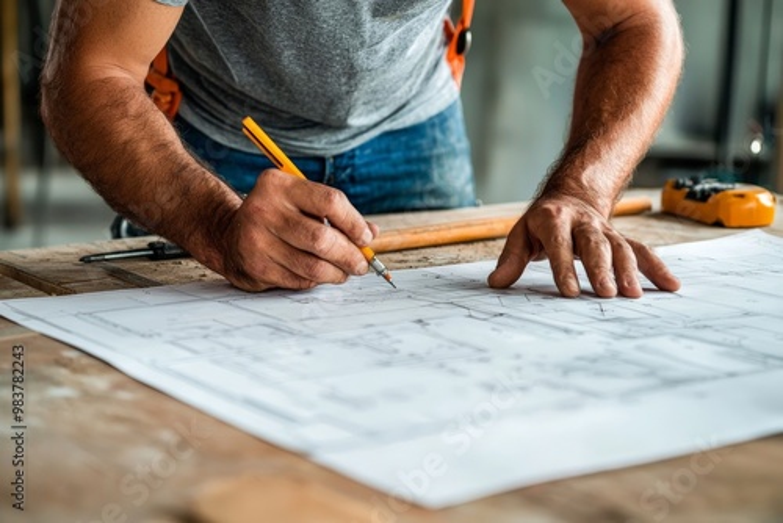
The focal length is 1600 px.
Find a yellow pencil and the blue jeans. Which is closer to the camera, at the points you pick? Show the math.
Yellow pencil: pixel (296, 173), depth ≈ 131.2 cm
Blue jeans: pixel (371, 166), depth ≈ 176.8 cm
Depths: 131.2 < 176.8
Closer: yellow pencil
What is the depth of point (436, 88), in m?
1.83
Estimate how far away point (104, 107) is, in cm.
137.3
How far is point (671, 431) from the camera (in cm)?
99.8
